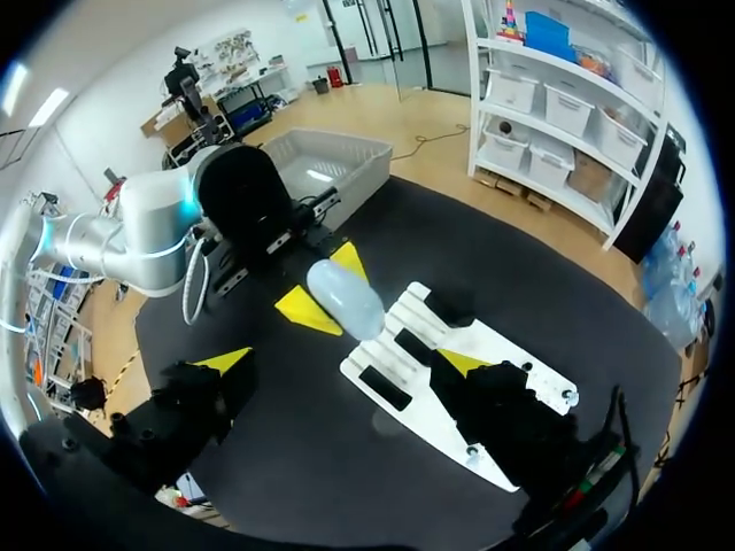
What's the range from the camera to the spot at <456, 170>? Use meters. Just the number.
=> 1.550
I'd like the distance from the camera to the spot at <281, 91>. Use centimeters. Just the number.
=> 307.6
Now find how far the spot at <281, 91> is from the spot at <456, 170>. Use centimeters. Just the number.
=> 327.8
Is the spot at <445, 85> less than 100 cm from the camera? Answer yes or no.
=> no
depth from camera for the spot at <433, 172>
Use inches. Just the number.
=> 62.3
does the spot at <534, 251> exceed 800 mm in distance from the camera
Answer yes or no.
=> no
